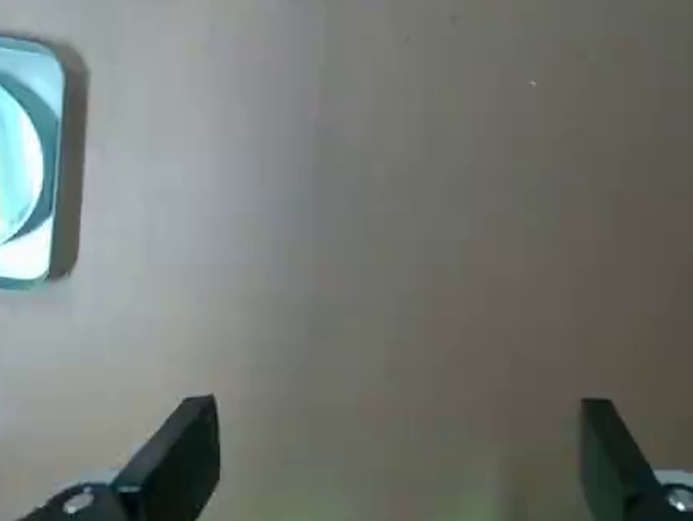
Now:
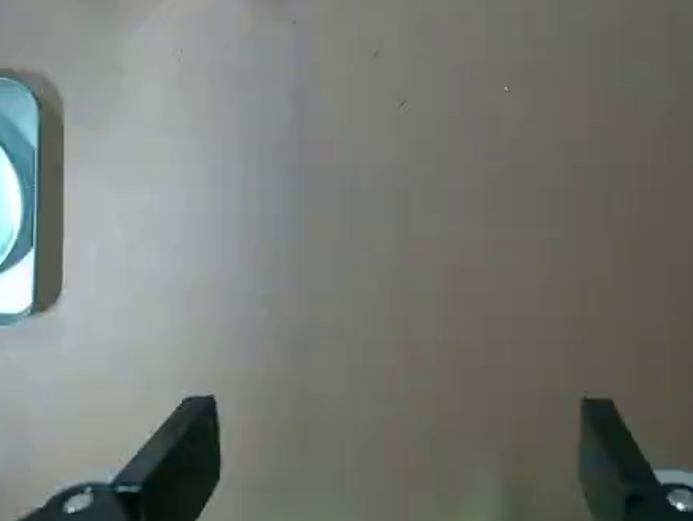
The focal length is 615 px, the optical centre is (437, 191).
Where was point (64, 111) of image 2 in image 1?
[89, 82]
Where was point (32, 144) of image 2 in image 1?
[56, 113]
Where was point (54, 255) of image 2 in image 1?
[72, 224]
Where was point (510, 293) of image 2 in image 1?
[524, 285]
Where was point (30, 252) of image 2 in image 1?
[49, 219]
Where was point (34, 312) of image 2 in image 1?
[48, 279]
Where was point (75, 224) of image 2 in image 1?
[94, 193]
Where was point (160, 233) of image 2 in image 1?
[180, 207]
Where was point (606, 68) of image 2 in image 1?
[633, 68]
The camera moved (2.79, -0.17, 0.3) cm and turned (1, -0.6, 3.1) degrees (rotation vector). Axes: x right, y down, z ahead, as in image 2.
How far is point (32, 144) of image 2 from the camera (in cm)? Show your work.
Same point in image 1: (56, 113)
Lens distortion: small
Without the rotation = (56, 113) rotated by (-1, 0.6, -3.1) degrees = (62, 145)
Disparity in x = 62 - 32 = 30 px
Pixels from centre = 62 - 437 = -375 px
Depth = (focal length * move right - pixels from centre * move ahead) / disparity = (615 * 2.79 - (-375) * 0.3) / 30 = (1715.85 - (-112.5)) / 30 = 1828.35 / 30 = 60.9 cm
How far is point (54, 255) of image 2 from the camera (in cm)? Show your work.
Same point in image 1: (72, 224)
Lens distortion: small
Without the rotation = (72, 224) rotated by (-1, 0.6, -3.1) degrees = (83, 254)
Disparity in x = 83 - 54 = 29 px
Pixels from centre = 83 - 437 = -354 px
Depth = (focal length * move right - pixels from centre * move ahead) / disparity = (615 * 2.79 - (-354) * 0.3) / 29 = (1715.85 - (-106.2)) / 29 = 1822.05 / 29 = 62.8 cm
